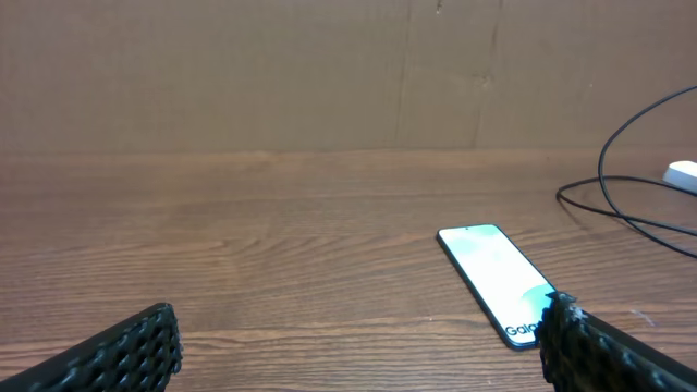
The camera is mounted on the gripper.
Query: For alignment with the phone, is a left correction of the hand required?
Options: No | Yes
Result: No
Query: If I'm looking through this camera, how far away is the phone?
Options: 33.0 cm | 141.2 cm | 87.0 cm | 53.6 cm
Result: 33.0 cm
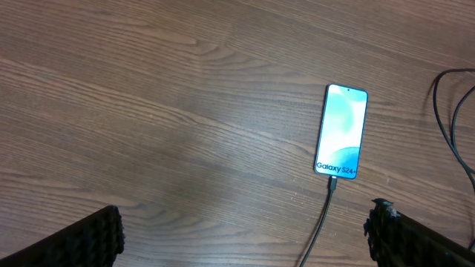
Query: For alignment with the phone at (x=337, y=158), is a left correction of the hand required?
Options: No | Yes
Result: No
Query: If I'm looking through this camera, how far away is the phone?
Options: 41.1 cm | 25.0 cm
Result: 41.1 cm
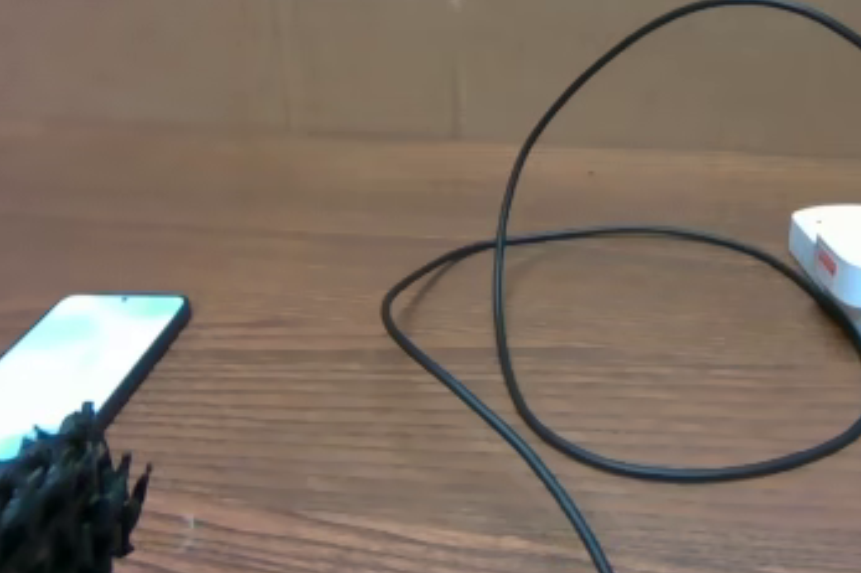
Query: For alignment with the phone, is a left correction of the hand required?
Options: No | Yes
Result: Yes
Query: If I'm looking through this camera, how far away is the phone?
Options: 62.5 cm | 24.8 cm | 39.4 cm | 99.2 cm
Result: 39.4 cm
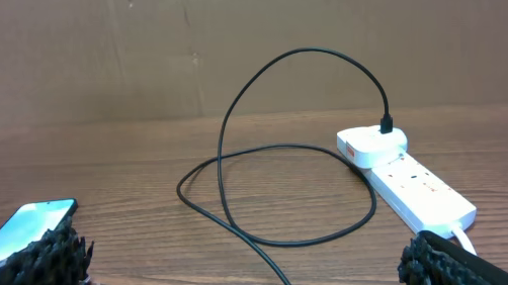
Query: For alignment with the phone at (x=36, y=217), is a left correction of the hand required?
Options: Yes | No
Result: Yes
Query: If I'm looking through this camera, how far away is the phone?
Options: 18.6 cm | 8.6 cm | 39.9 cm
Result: 39.9 cm
